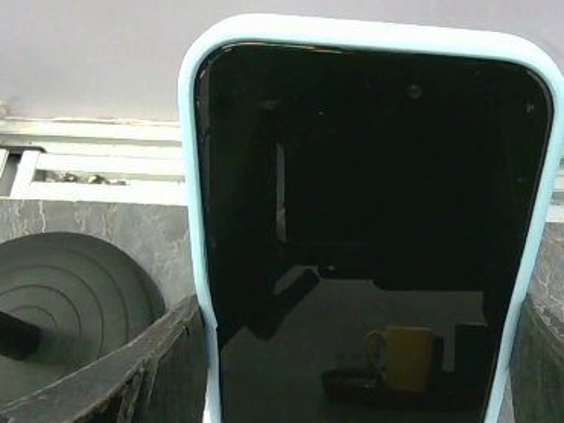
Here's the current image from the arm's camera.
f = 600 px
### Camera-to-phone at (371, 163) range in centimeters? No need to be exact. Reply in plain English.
The distance between the lens and the phone at (371, 163) is 12 centimetres.

